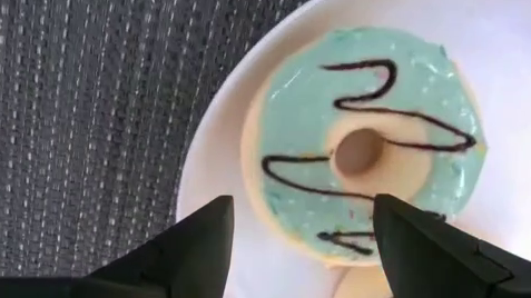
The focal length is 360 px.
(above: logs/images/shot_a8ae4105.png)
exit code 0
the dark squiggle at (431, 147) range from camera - 11 cm
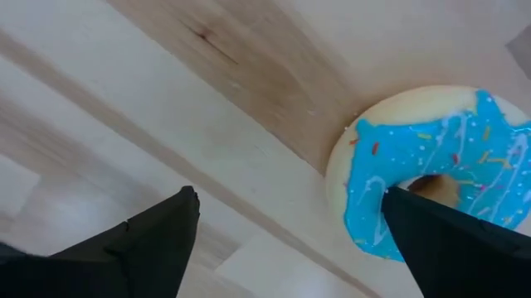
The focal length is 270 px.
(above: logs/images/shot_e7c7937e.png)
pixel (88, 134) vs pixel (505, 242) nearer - pixel (505, 242)
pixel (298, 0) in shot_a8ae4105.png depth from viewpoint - 13 cm
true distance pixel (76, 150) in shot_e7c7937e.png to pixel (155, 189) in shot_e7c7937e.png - 4 cm
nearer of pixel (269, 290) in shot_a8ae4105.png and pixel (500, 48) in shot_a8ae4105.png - pixel (500, 48) in shot_a8ae4105.png
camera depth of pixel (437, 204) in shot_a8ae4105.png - 12 cm
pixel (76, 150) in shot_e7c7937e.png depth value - 12 cm
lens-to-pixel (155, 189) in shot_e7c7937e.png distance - 13 cm
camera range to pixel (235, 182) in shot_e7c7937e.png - 13 cm
